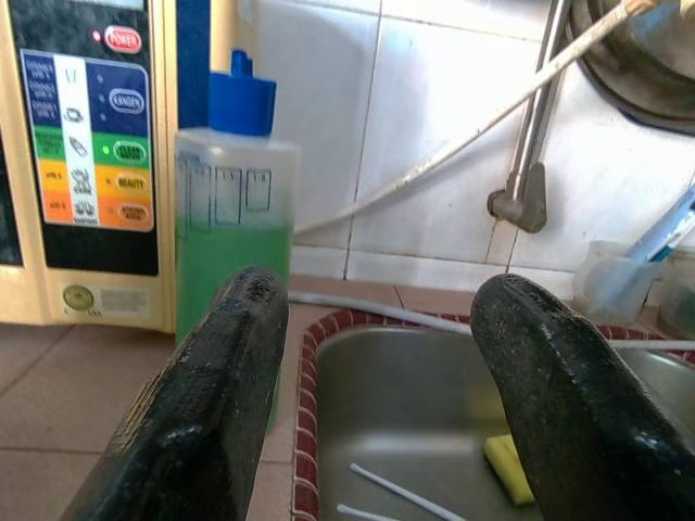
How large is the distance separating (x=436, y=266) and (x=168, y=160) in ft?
1.07

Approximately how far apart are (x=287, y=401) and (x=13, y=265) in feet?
0.65

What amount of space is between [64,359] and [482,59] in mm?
441

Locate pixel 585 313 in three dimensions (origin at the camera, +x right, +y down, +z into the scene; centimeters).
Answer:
(26.3, 6.4, 49.0)

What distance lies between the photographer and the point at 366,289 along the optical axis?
485mm

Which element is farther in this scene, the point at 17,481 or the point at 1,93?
the point at 1,93

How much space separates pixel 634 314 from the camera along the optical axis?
0.48m

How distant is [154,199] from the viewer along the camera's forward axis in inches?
10.63

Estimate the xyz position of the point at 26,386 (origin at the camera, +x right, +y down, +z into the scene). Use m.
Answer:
(-0.201, 0.081, 0.270)

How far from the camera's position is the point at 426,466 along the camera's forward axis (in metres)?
0.46

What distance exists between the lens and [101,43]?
0.24m

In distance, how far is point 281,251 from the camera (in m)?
0.22

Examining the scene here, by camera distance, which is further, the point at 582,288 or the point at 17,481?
the point at 582,288

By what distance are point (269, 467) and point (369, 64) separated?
36.0 centimetres

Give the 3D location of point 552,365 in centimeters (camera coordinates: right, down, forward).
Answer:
(3.3, 1.8, 7.1)

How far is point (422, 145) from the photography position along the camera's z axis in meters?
0.46

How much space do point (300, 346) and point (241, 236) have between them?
18.2cm

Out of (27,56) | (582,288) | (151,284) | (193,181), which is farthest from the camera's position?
(582,288)

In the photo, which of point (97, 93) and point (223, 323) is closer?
point (223, 323)

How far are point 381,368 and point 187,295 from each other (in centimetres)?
26.3

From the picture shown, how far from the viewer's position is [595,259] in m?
0.48

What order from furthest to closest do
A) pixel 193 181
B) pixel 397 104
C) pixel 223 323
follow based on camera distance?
pixel 397 104
pixel 193 181
pixel 223 323

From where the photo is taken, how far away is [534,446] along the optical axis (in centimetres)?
7.6
